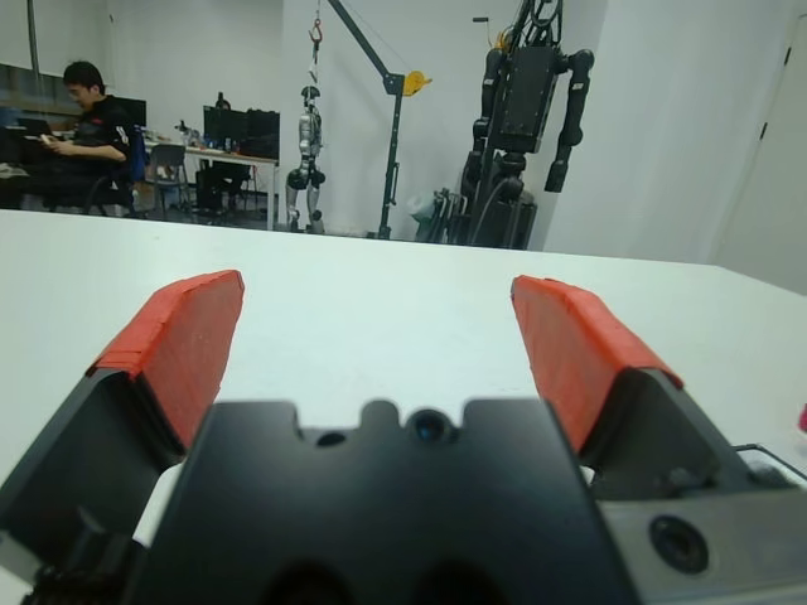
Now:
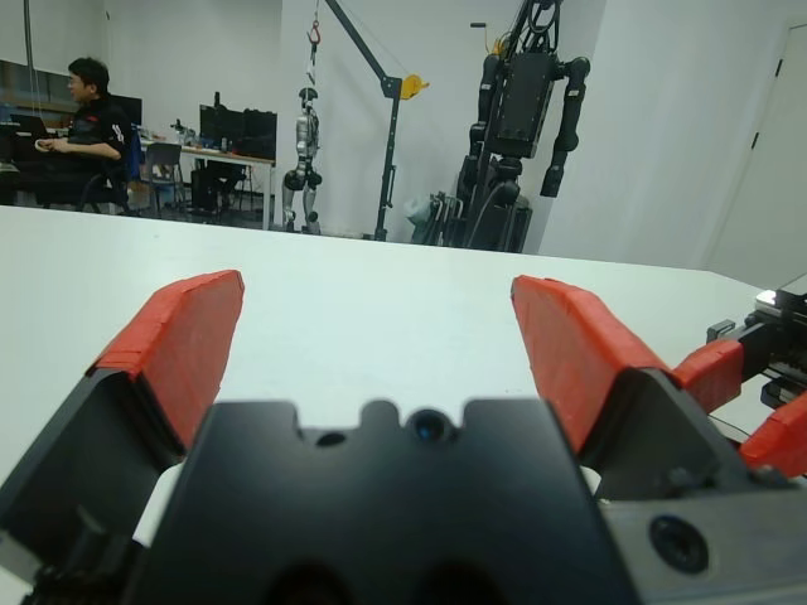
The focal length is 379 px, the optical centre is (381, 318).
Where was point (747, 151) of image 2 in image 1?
[754, 143]
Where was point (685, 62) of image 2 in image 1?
[691, 54]
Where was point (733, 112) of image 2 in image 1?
[740, 104]
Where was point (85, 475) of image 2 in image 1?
on the gripper
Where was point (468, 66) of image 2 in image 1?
[470, 61]
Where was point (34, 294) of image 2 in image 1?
[37, 297]
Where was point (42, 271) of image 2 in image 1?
[45, 274]
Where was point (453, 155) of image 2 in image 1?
[456, 151]
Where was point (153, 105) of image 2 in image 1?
[157, 106]
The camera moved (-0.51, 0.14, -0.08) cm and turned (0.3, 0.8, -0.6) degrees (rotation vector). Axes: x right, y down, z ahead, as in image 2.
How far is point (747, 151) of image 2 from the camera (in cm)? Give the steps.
In image 1: (754, 143)
Lens distortion: too large to triangulate
Depth by eye ≈ 218.1 cm
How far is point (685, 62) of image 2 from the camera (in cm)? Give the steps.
In image 1: (691, 54)
Lens distortion: too large to triangulate
Depth by eye ≈ 199.8 cm
